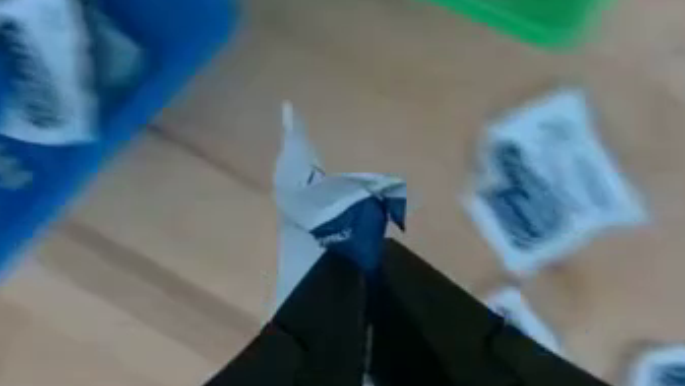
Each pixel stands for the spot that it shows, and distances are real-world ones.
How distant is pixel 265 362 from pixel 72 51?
15.9 centimetres

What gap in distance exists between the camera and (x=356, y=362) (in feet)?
0.224

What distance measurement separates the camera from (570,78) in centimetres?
21.2

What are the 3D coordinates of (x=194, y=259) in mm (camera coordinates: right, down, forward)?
(-54, 24, 238)

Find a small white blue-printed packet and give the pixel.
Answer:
(322, 198)

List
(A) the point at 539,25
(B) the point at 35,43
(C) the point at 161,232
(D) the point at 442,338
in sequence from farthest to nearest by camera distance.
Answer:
1. (C) the point at 161,232
2. (B) the point at 35,43
3. (A) the point at 539,25
4. (D) the point at 442,338

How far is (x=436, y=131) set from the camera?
21.9 cm

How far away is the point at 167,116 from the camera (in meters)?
0.221

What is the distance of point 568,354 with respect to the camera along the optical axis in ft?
0.800

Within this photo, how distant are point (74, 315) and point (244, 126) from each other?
0.333 ft

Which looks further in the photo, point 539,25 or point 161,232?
point 161,232

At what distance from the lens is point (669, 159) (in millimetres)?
219

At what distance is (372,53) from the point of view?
8.32 inches

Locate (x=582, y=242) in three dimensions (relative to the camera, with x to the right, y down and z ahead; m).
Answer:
(0.080, 0.016, 0.230)

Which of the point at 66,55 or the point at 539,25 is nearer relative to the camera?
the point at 539,25

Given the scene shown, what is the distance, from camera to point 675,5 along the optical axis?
20.3 centimetres

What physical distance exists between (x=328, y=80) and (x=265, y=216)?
0.173 feet
